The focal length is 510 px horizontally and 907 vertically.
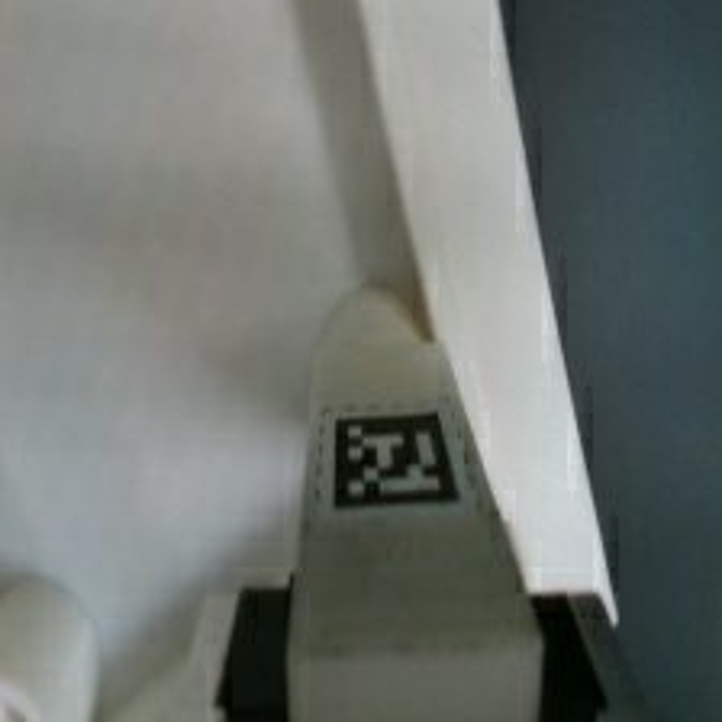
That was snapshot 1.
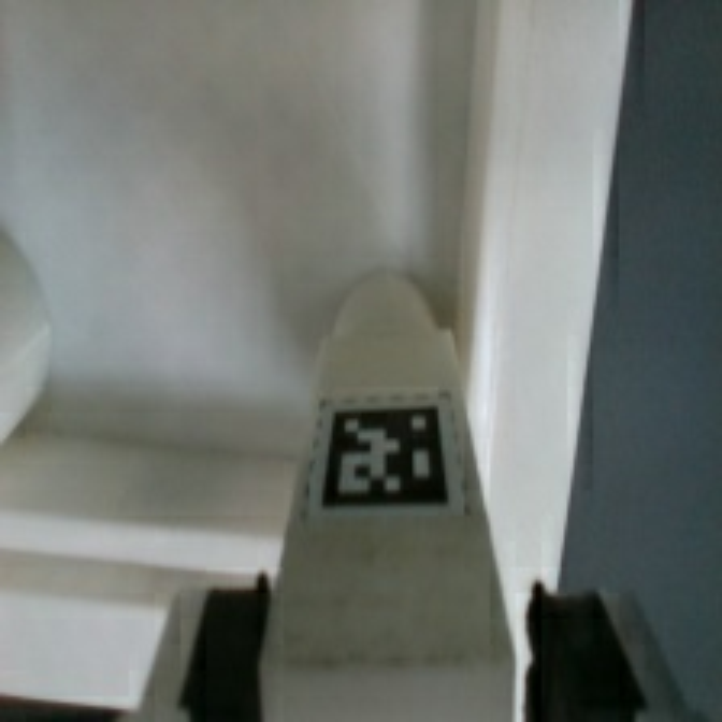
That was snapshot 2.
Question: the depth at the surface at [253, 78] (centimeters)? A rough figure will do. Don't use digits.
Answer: fourteen centimetres

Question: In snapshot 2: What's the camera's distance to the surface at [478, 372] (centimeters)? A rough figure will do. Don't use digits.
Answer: twelve centimetres

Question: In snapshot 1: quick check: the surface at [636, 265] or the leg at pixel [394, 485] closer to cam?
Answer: the leg at pixel [394, 485]

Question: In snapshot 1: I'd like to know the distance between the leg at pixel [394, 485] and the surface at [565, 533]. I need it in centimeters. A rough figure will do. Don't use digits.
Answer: eight centimetres

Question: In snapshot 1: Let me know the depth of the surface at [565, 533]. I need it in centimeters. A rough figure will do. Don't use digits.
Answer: fourteen centimetres

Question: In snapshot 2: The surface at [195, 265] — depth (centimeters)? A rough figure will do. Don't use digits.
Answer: fifteen centimetres

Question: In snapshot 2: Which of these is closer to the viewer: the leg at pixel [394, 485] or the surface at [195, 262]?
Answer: the leg at pixel [394, 485]

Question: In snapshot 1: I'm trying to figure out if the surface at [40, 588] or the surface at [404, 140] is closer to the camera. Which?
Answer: the surface at [404, 140]

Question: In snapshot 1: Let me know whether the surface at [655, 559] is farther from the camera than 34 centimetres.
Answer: nope

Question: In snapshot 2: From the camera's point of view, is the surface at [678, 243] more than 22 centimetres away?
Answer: nope

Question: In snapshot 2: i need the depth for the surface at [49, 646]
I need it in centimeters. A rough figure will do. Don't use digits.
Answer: fifteen centimetres

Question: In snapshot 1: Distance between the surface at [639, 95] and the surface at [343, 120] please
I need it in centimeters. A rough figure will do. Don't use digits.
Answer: nine centimetres

